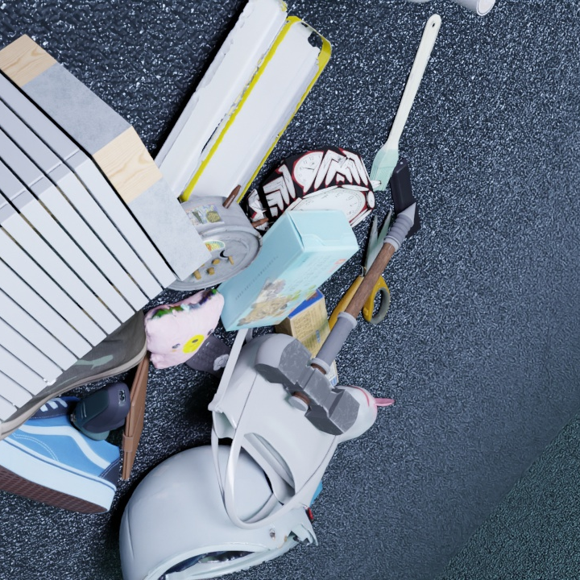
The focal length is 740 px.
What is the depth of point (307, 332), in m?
0.942
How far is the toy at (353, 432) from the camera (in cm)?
107.6
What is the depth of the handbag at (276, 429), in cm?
85.6
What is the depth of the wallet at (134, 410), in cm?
80.0
